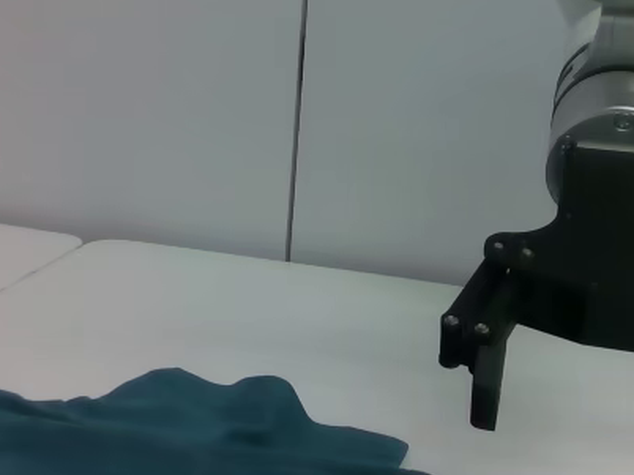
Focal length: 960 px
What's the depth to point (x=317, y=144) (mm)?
837 millimetres
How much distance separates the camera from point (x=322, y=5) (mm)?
804 millimetres
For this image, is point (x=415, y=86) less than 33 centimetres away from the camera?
no
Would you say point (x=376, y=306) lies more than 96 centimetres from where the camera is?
no
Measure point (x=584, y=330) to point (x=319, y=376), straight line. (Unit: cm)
28.7 centimetres
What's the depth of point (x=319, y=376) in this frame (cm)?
62.5 centimetres
